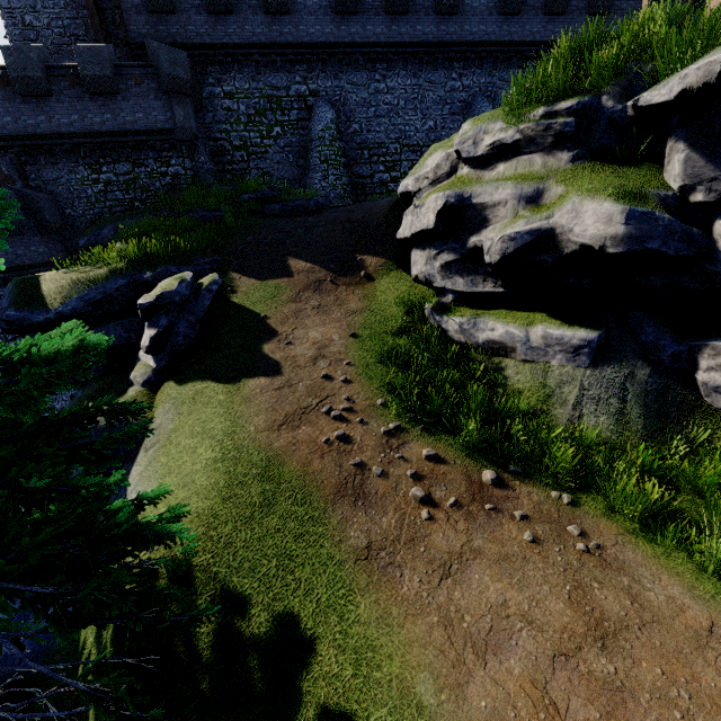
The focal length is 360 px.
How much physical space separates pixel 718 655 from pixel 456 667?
10.7ft

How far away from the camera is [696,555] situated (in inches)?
217

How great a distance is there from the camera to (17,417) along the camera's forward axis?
3.75 metres

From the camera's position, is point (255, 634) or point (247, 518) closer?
point (255, 634)

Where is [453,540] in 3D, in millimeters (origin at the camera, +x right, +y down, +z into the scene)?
(1605, 3104, 6227)

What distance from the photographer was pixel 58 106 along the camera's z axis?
17641 millimetres

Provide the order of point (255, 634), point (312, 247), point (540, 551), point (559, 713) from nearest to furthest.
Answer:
point (559, 713) < point (255, 634) < point (540, 551) < point (312, 247)

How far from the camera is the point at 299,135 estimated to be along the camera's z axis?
2261cm

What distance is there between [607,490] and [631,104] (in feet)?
23.5

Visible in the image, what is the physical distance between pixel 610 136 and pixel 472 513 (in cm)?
832

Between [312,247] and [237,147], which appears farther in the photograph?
[237,147]

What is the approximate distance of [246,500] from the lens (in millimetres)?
6812

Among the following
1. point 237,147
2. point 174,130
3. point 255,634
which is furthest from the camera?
point 237,147

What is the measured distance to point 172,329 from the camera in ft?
34.6

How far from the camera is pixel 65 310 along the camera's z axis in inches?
449

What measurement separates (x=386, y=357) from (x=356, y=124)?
1943 cm

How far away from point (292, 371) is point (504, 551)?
6477mm

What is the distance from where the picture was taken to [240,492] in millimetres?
6941

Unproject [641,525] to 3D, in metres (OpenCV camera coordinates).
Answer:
(5.00, 2.93, 6.41)

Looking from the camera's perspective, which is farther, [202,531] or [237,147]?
[237,147]

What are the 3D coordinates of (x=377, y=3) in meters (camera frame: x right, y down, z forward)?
(1.00, -20.41, 20.64)

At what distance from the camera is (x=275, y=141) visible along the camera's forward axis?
2250 centimetres

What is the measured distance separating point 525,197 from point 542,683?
858 cm
